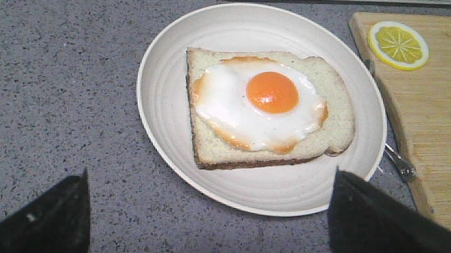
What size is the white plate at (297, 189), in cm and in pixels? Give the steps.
Actual span: about 19.5 cm
Edges: (144, 55), (377, 163)
Apparent span = sqrt((377 - 144)^2 + (163 - 55)^2) = 257 px
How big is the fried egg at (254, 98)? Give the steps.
Actual span: about 8.9 cm
Edges: (225, 60), (292, 148)
Apparent span = sqrt((292 - 225)^2 + (148 - 60)^2) = 111 px
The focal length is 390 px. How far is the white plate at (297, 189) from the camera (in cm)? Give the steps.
Distance from the camera = focal length * actual span / apparent span = 390 * 19.5 / 257 = 29.6 cm
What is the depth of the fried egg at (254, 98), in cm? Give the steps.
Distance from the camera = focal length * actual span / apparent span = 390 * 8.9 / 111 = 31.3 cm
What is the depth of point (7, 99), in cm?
30.1
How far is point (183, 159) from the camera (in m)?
0.29
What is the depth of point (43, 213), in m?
0.08
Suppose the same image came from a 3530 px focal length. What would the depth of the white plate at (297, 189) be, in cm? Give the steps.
Distance from the camera = focal length * actual span / apparent span = 3530 * 19.5 / 257 = 267.8 cm
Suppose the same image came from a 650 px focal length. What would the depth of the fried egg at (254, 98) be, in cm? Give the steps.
Distance from the camera = focal length * actual span / apparent span = 650 * 8.9 / 111 = 52.1 cm
